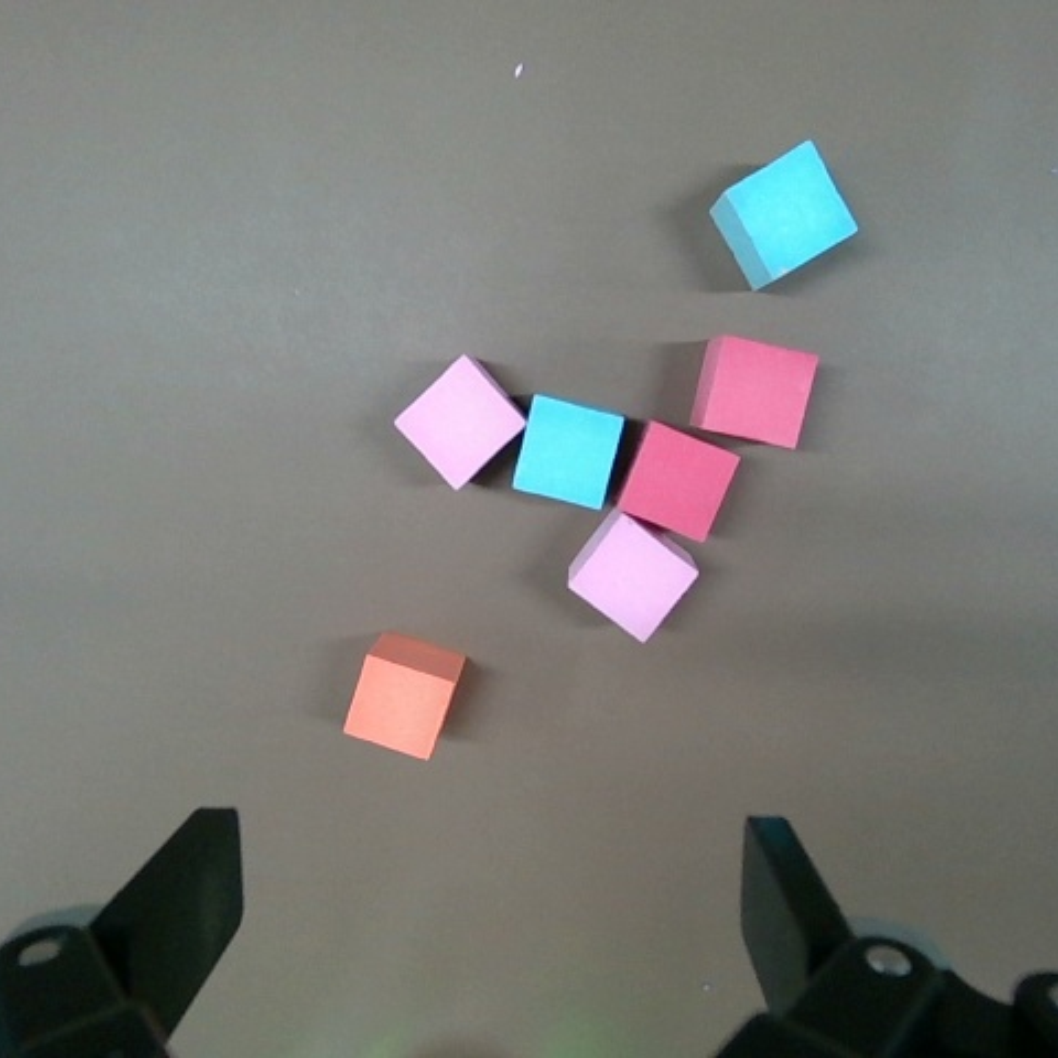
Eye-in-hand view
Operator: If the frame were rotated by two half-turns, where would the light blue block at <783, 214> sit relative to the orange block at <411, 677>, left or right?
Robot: right
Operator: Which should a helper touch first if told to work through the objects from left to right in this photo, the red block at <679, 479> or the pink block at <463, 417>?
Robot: the pink block
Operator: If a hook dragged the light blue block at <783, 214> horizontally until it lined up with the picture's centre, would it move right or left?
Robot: left
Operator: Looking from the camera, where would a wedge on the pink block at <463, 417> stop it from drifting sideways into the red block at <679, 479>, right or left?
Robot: right
